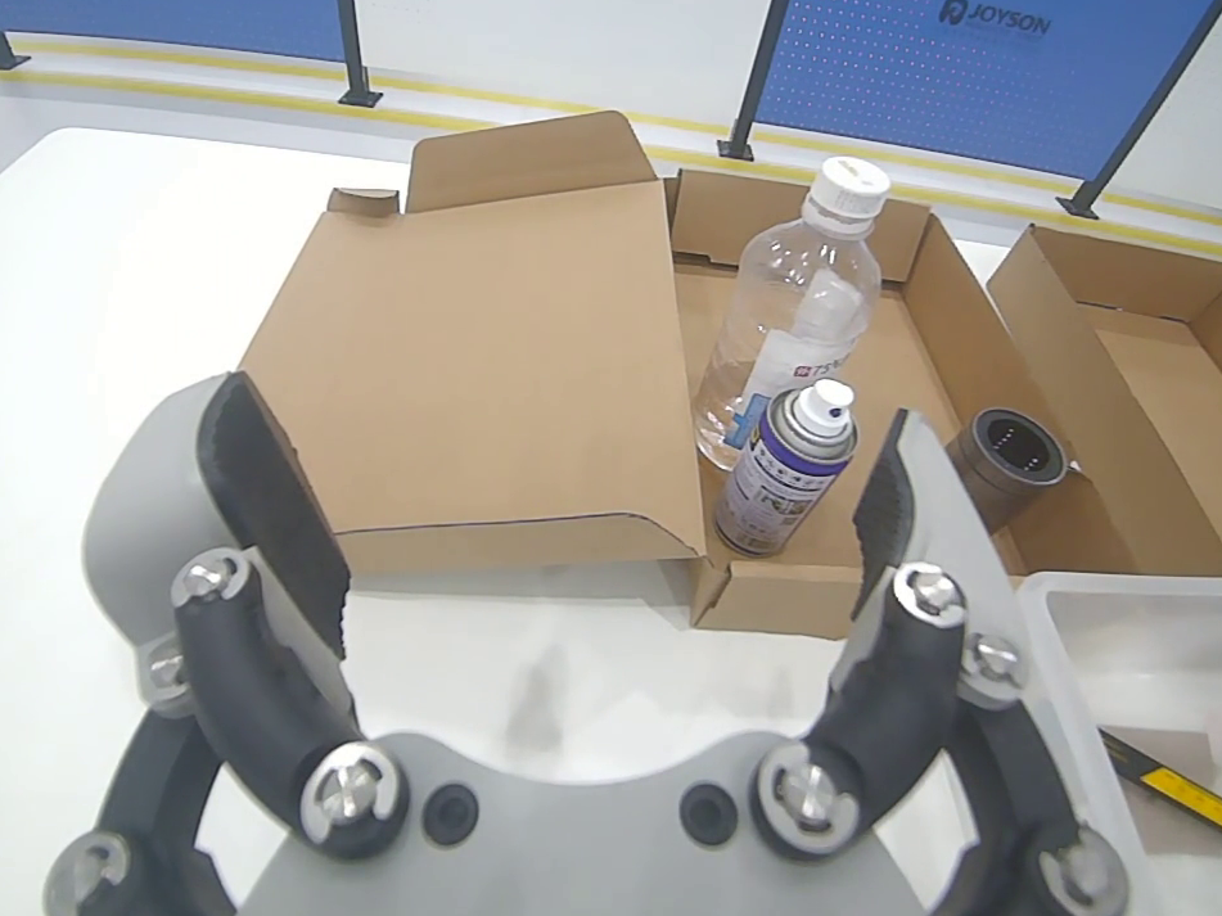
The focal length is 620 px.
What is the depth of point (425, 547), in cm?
24.8
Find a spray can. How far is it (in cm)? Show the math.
Location: (785, 474)
Edge pixels: (749, 438), (826, 491)
Apparent size = √((826 - 749)² + (491 - 438)²) = 93 px
Physical size ≈ 4.1 cm
Distance from the camera = focal length · physical size / apparent size = 620 · 4.1 / 93 = 27.3 cm
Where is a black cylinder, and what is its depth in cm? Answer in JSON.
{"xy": [1008, 454], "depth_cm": 32.4}
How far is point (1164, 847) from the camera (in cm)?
25.3
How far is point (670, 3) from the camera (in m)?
2.039
